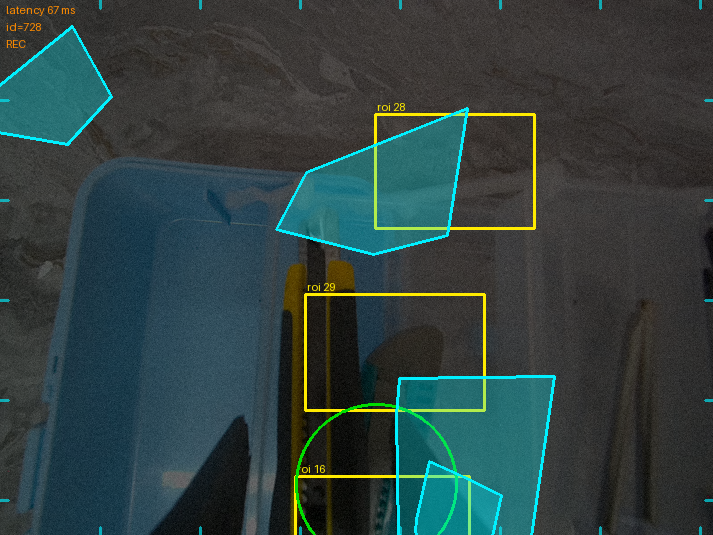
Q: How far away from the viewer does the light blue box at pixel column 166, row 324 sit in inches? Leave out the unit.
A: 7.4
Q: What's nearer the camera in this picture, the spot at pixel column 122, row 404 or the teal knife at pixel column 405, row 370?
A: teal knife at pixel column 405, row 370
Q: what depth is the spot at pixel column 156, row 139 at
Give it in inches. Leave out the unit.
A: 8.0
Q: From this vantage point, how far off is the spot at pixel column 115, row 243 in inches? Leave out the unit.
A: 5.8
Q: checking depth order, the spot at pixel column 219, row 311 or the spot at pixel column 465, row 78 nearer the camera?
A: spot at pixel column 219, row 311
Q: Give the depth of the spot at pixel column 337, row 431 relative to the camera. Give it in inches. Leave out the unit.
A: 3.4
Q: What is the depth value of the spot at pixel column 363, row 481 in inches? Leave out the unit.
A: 3.2
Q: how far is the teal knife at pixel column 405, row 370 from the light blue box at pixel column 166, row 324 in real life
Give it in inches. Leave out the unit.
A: 6.3
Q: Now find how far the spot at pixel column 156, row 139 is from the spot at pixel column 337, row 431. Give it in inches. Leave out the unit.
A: 9.0
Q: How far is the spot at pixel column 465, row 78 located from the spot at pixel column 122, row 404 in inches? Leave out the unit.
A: 13.2
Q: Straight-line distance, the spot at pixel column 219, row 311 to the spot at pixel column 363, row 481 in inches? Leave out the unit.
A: 6.0
